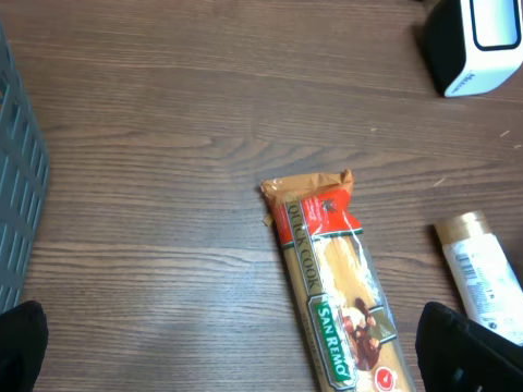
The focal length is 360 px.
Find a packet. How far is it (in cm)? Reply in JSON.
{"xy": [349, 326], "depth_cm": 31.1}
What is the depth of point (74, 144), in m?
0.366
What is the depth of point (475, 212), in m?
0.376
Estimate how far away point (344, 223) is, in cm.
33.9
